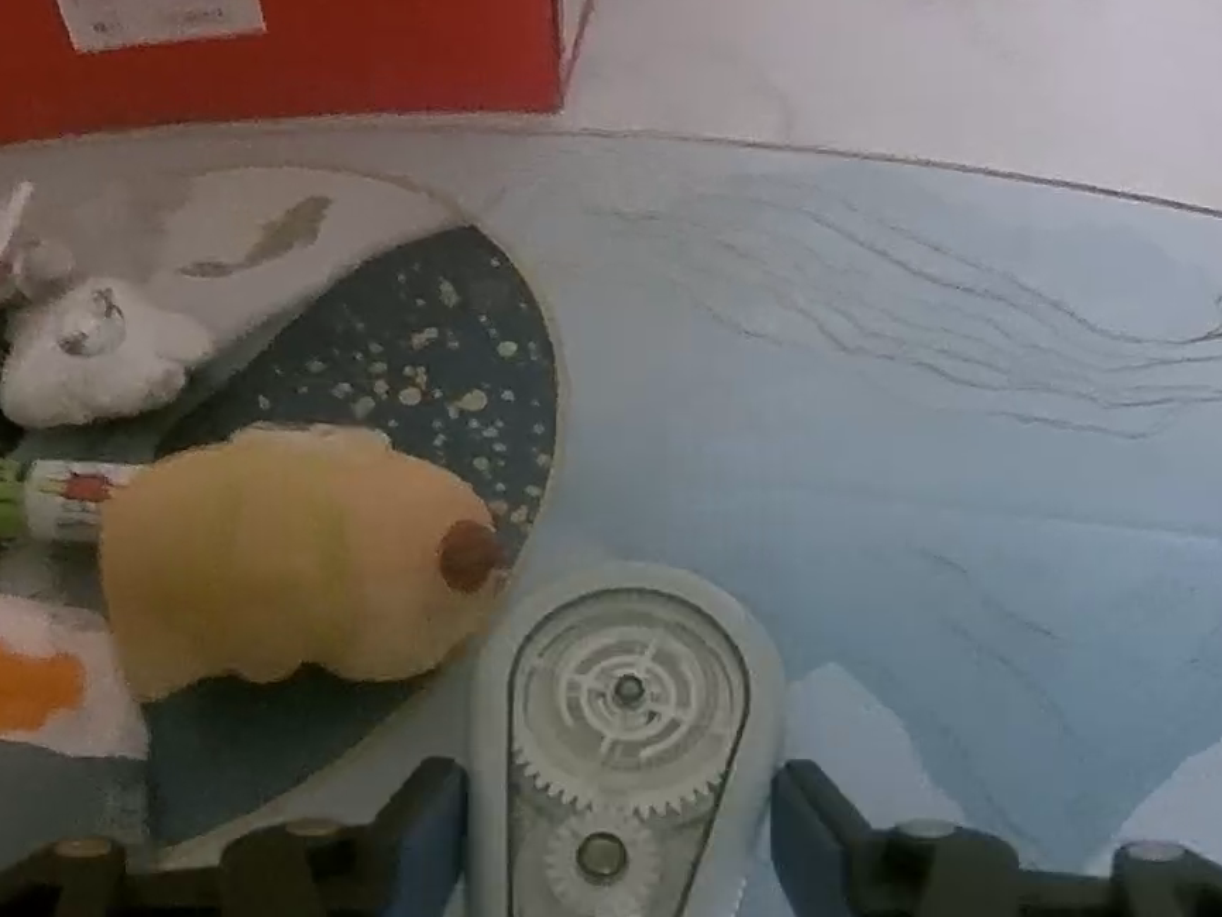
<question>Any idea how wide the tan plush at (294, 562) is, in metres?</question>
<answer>0.044</answer>
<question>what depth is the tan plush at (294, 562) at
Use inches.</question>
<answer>7.0</answer>
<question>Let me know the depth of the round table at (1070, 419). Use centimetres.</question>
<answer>24.5</answer>
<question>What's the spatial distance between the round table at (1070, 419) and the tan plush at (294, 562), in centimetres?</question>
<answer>18.4</answer>
